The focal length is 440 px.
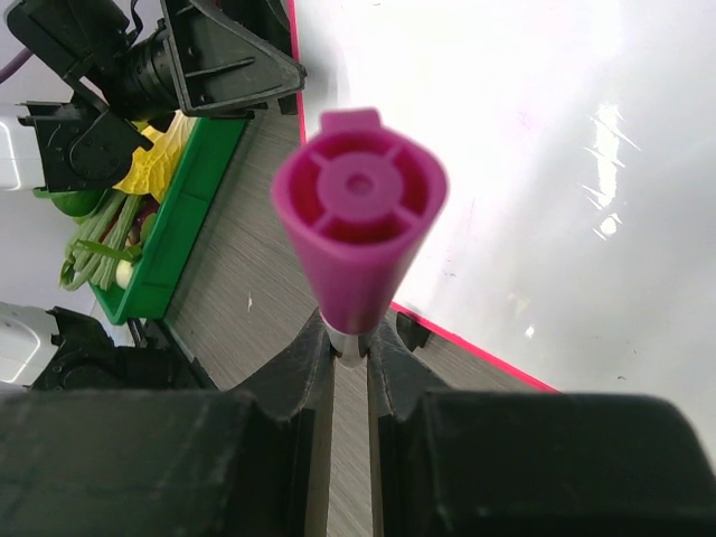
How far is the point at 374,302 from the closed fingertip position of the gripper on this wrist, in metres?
0.081

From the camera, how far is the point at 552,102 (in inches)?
7.23

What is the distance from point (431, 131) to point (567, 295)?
11.1 cm

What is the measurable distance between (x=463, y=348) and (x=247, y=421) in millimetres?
276

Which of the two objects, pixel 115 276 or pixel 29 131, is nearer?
pixel 29 131

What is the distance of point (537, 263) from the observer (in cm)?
21.4

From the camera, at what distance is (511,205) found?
0.215 m

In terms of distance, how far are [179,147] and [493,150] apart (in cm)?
41.2

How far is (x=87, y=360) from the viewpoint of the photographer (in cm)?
42.2

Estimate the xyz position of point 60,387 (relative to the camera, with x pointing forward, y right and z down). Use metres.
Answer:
(0.404, -0.279, 0.112)

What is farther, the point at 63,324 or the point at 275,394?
the point at 63,324

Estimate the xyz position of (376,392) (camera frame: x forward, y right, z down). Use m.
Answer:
(0.081, 0.003, 0.023)

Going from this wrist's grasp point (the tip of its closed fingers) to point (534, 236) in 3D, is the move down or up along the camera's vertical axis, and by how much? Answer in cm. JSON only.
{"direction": "up", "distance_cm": 3.3}

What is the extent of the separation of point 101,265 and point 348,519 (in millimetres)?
432

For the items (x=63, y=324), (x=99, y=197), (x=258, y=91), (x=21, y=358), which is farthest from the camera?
(x=99, y=197)

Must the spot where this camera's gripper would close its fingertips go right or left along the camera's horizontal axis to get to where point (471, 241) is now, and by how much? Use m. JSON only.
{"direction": "right", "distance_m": 0.065}

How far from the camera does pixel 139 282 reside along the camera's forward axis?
0.530 metres

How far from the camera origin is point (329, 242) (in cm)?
5.3

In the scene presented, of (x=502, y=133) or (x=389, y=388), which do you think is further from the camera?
(x=502, y=133)

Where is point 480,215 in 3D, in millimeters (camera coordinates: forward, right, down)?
(231, 64, -28)

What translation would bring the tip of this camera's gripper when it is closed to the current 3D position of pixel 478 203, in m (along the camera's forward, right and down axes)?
(0.081, 0.065, -0.052)

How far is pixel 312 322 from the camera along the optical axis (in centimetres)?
12.6

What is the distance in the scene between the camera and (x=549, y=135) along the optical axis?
18.9 centimetres

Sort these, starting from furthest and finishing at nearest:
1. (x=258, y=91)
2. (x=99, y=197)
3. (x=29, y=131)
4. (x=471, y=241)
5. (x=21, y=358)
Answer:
(x=99, y=197)
(x=21, y=358)
(x=29, y=131)
(x=258, y=91)
(x=471, y=241)

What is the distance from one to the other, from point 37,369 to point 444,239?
387 mm

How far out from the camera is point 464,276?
0.831ft

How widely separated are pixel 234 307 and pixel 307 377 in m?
0.417
